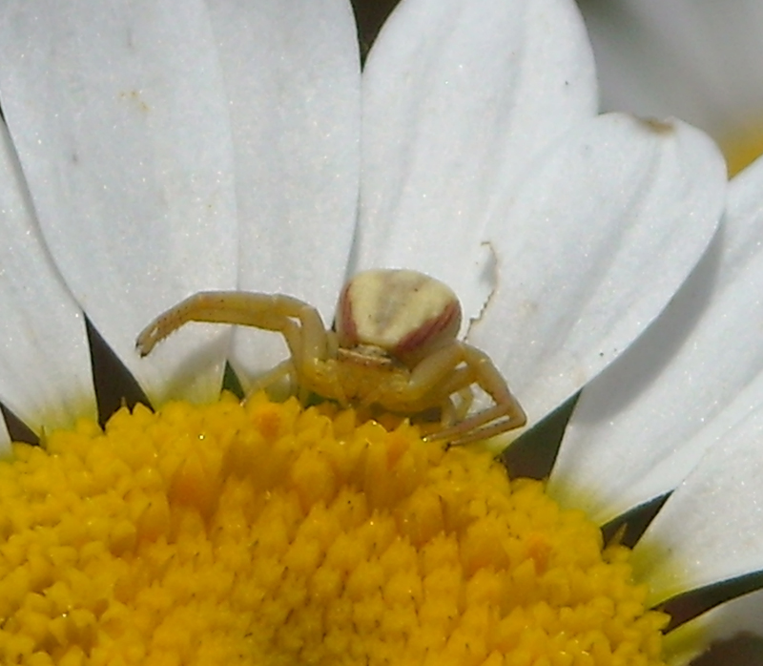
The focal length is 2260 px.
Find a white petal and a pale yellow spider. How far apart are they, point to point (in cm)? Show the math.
White petal: pixel (595, 249), depth ~ 7.2 cm
Pale yellow spider: pixel (371, 350), depth ~ 7.1 cm
Difference across the image ~ 0.8 cm
Depth difference = 7.2 - 7.1 = 0.1 cm
Total distance = sqrt(difference across the image**2 + depth difference**2) = sqrt(0.8**2 + 0.1**2) = 0.8 cm
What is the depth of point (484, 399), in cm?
7.4
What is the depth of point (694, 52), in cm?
9.4
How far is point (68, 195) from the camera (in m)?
0.071
